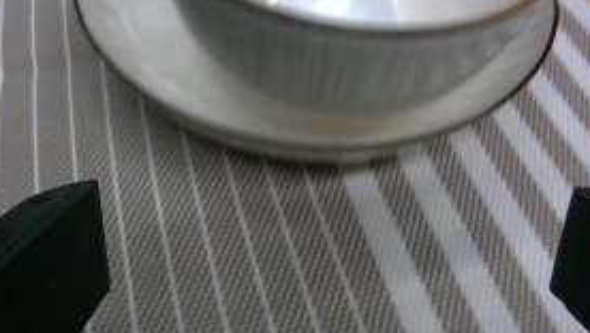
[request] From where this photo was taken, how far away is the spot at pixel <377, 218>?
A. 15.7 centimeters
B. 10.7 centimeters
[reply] A
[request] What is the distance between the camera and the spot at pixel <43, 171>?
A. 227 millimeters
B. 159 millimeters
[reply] B
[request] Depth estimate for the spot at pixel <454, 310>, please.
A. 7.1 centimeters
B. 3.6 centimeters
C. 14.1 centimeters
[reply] C
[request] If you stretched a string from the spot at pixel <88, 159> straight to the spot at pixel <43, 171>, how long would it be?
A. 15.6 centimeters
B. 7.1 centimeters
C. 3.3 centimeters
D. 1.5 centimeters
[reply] D
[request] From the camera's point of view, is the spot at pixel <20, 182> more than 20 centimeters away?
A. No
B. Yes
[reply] A
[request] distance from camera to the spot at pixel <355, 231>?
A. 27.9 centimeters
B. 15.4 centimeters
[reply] B
